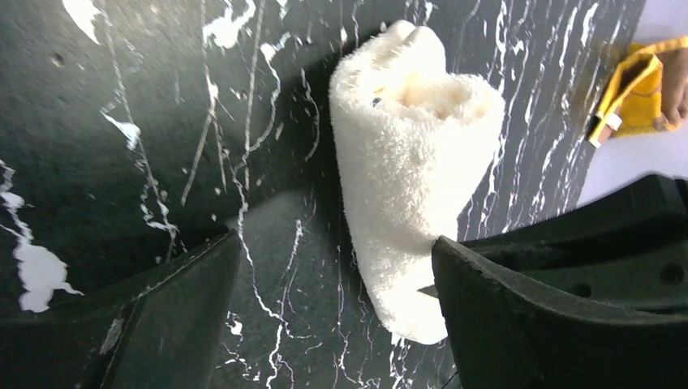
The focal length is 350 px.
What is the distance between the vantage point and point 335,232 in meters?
0.197

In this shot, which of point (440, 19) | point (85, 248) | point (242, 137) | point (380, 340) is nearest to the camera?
point (85, 248)

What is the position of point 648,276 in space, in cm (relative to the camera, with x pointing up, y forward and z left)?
(-3.1, 13.7, -12.3)

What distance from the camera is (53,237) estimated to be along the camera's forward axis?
0.347 ft

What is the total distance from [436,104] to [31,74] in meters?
0.130

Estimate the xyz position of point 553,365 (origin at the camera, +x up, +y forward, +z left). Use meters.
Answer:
(-0.031, 0.064, -0.040)

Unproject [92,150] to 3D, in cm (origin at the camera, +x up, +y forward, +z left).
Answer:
(1.4, 10.5, 7.4)

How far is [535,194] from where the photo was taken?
43.8cm

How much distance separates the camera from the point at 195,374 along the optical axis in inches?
4.24

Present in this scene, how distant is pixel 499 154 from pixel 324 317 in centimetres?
21.7

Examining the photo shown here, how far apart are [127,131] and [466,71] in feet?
0.676

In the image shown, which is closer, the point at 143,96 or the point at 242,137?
the point at 143,96

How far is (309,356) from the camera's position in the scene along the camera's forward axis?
0.719ft

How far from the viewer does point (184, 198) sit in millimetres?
130

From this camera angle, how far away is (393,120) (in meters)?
0.126

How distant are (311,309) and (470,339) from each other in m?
0.118

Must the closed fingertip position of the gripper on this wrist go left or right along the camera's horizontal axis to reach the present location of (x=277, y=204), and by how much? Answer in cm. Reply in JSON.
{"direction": "left", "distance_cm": 2.5}

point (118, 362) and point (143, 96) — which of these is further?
point (143, 96)

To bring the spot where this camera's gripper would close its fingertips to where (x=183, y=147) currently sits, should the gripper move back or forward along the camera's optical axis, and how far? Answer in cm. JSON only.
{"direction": "back", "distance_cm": 2.6}

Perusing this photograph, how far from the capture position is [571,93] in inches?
15.83

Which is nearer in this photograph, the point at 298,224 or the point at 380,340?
the point at 298,224

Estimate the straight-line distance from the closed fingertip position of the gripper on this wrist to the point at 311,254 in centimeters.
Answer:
4.3

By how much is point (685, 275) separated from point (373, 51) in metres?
0.148

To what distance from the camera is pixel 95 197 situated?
110 mm

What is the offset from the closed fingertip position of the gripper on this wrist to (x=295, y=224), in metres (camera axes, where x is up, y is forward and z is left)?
(0.006, 0.024, 0.019)

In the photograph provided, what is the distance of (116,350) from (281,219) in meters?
0.100

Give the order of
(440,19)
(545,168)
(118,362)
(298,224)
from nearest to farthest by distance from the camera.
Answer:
(118,362), (298,224), (440,19), (545,168)
